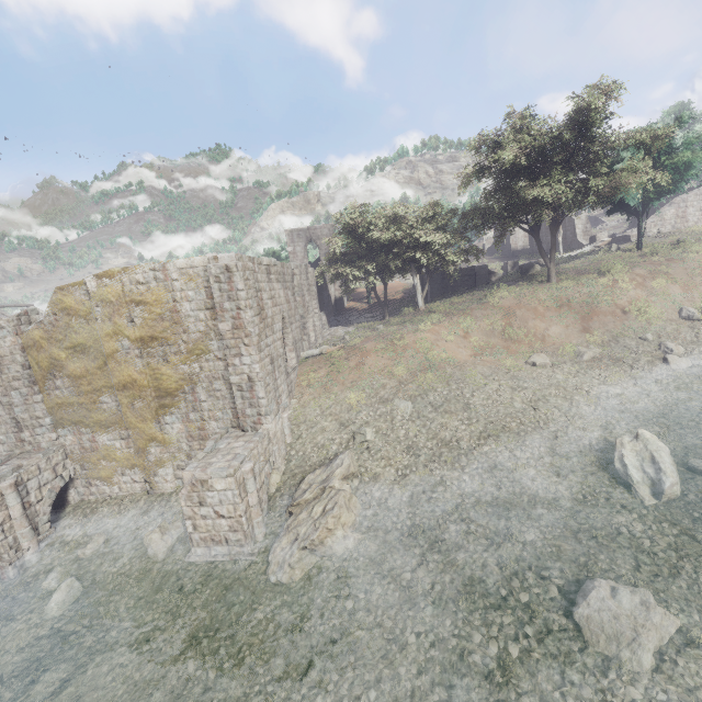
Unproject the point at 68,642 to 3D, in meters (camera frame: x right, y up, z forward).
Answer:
(-8.30, -8.56, 10.31)

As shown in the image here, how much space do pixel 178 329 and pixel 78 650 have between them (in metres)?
10.3

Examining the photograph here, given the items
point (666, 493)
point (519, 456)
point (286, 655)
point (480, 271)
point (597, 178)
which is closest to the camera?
point (286, 655)

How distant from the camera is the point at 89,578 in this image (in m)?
12.2

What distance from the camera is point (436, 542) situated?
34.9 ft

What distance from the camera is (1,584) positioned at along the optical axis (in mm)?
12742

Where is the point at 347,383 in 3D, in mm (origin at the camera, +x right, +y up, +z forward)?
(-209, -1763, 19125)

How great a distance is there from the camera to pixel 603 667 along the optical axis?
23.6 ft

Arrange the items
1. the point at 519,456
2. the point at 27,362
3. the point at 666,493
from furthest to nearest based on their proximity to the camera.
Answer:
the point at 27,362 > the point at 519,456 > the point at 666,493

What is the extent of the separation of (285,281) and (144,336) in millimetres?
8700

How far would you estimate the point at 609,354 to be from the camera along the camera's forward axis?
19.5 metres

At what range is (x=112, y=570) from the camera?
12320 mm

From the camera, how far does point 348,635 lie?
8758 mm

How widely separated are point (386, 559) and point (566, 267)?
29158mm

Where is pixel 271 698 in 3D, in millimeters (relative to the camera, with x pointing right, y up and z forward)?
(-1789, -7812, 7898)

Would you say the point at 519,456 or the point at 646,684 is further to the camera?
the point at 519,456

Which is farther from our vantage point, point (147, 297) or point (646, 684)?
point (147, 297)

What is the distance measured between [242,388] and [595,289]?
23.4m

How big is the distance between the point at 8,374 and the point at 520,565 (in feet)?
65.9

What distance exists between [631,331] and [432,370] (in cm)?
1249

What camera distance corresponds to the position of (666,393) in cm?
1603

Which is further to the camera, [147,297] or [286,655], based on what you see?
[147,297]

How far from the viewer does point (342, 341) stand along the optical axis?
25391mm
